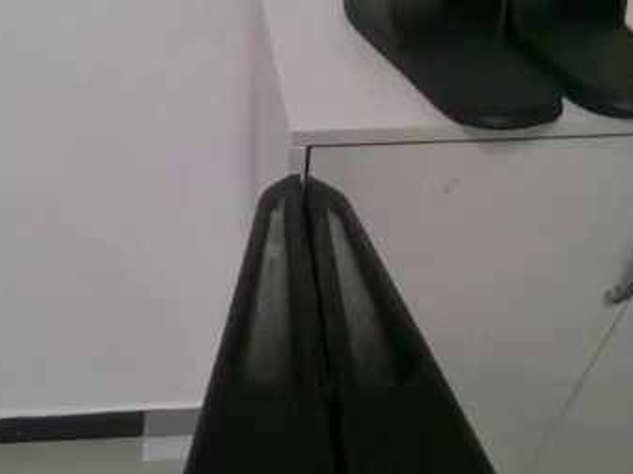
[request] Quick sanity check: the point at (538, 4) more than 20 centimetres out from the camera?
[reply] Yes
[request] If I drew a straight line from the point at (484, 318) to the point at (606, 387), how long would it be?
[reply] Roughly 19.0 centimetres
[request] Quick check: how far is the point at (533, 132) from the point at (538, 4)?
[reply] Roughly 14.8 centimetres
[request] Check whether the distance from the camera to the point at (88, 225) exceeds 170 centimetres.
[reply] No
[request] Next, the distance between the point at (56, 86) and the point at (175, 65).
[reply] Roughly 13.1 centimetres
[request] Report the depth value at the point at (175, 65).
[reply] Roughly 62.8 centimetres
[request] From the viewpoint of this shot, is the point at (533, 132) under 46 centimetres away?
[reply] Yes
